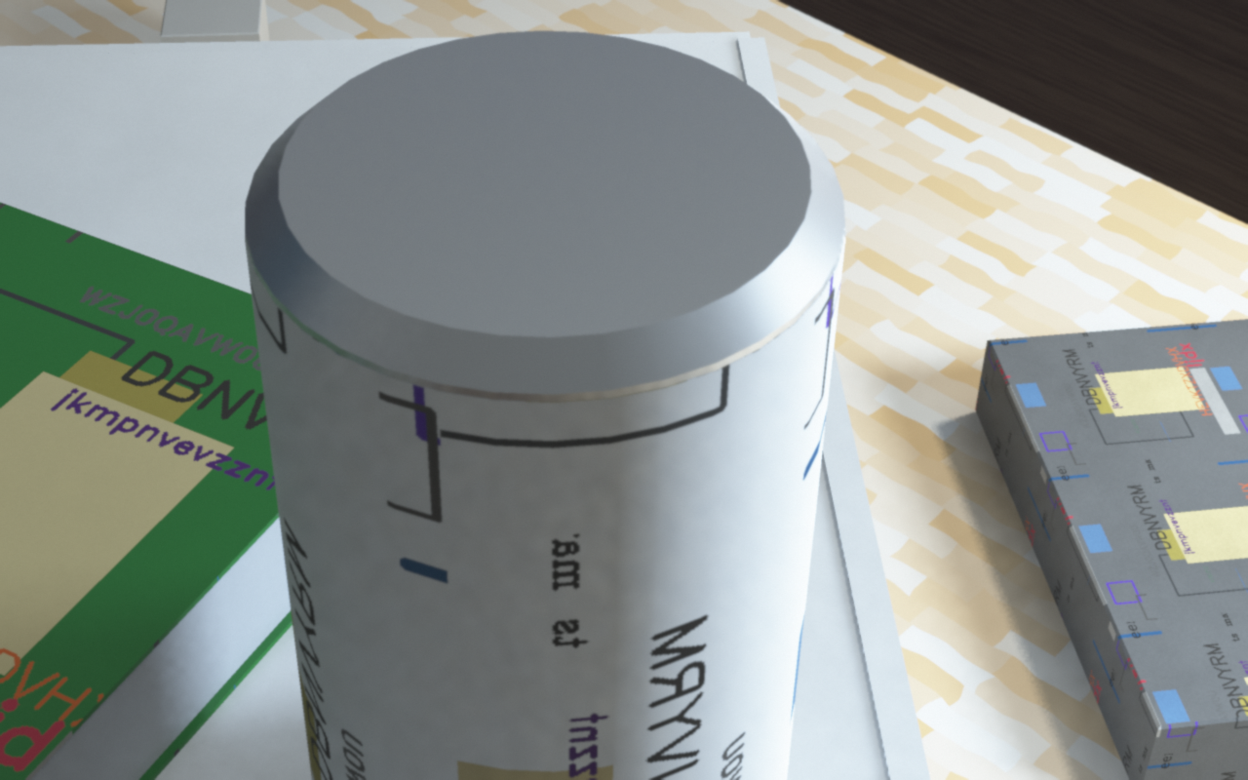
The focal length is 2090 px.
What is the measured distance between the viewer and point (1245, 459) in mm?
655

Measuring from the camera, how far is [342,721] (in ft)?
0.833

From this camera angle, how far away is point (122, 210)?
427 millimetres

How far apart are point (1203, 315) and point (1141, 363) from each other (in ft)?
0.279

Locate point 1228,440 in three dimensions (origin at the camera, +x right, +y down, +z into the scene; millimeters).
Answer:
(191, 16, 662)

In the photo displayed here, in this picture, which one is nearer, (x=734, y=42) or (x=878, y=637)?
(x=878, y=637)

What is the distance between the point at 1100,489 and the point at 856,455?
290mm

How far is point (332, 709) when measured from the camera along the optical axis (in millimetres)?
255

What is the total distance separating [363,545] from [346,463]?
0.011m

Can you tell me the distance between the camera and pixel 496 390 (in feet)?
0.674

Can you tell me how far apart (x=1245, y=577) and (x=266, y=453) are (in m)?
0.373

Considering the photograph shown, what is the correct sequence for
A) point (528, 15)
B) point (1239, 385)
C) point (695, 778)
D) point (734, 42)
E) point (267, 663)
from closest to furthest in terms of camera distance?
point (695, 778), point (267, 663), point (734, 42), point (1239, 385), point (528, 15)

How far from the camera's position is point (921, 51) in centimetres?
252.9

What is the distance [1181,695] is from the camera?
1.904ft

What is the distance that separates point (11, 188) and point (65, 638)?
157 millimetres

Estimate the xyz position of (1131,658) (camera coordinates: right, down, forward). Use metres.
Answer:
(0.144, 0.076, 0.591)

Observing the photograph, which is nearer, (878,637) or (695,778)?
(695,778)

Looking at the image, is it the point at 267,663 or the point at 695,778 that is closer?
the point at 695,778

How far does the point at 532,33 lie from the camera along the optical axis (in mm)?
249

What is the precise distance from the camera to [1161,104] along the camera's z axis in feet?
8.031

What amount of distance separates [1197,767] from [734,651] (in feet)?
1.253

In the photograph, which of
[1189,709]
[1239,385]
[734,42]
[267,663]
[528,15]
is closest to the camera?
[267,663]

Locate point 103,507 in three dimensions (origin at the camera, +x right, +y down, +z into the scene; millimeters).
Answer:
(-81, 18, 325)
